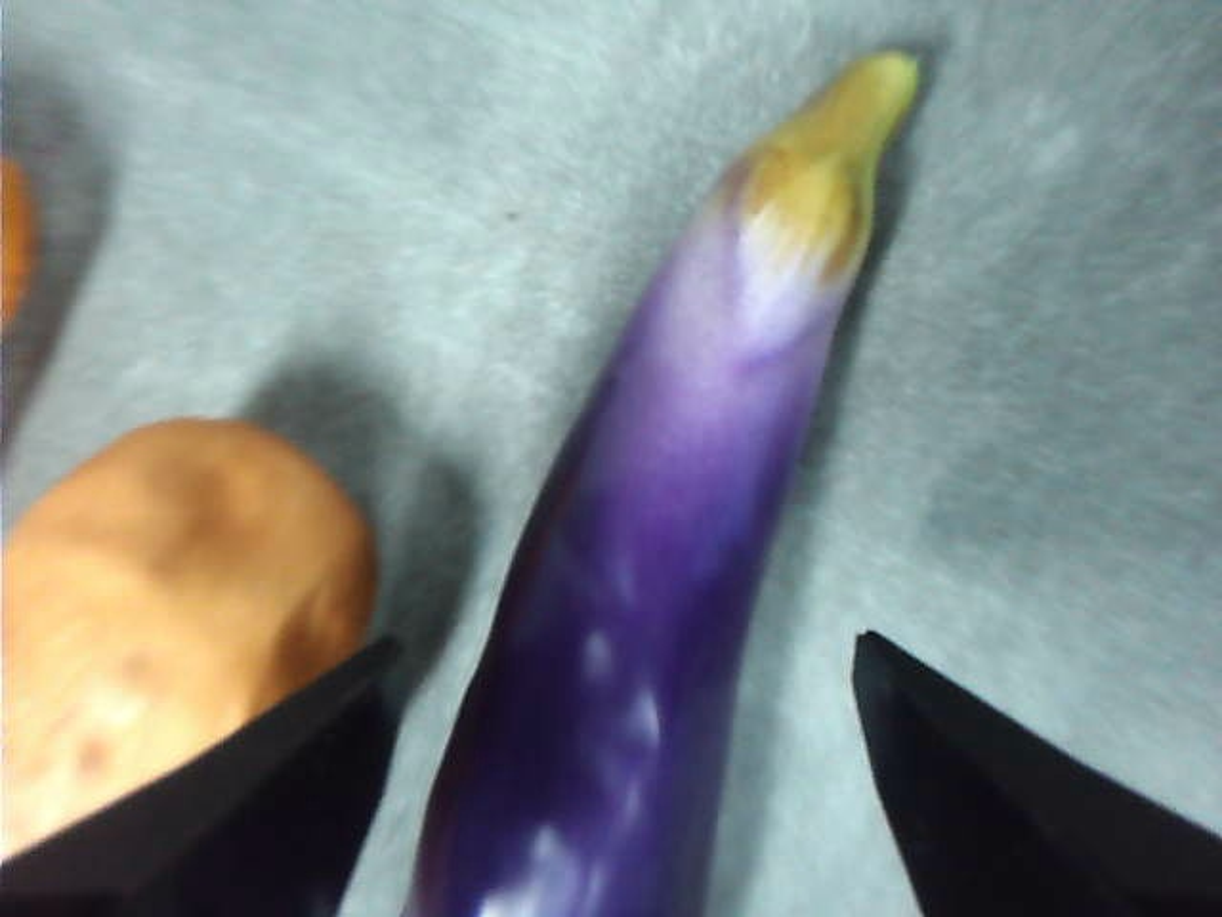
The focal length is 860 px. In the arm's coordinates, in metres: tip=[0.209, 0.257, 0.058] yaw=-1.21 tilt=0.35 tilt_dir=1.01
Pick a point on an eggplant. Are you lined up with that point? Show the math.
Eggplant: pixel (650, 554)
Spot straight below the gripper: (633, 662)
Error right in the picture ≈ 0.005 m
Error up in the picture ≈ 0.018 m
Picture right, in the arm's axes = (cos(yaw), sin(yaw)) = (cos(-1.21), sin(-1.21)) = (0.353, -0.936)
Picture up, in the arm's axes = (-sin(yaw), cos(yaw)) = (0.936, 0.353)
Move = error right × picture right + error up × picture up = 0.005 × (0.353, -0.936) + 0.018 × (0.936, 0.353) = (0.019, 0.002) m
Target = tip + move = (0.209, 0.257) + (0.019, 0.002) = (0.228, 0.259) m
Length of the move = √(0.019² + 0.002²) = 0.019 m
Lined up (within 0.02 m)? 0.019 < 0.02, so yes
